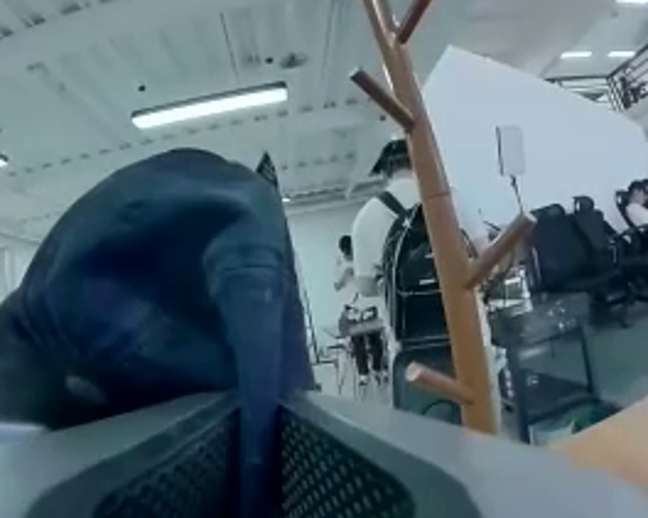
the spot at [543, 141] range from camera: 3.97 m
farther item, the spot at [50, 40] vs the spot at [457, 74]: the spot at [457, 74]
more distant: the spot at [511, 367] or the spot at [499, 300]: the spot at [499, 300]
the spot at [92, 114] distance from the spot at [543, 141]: 4.78 m
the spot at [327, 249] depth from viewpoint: 5.86 m
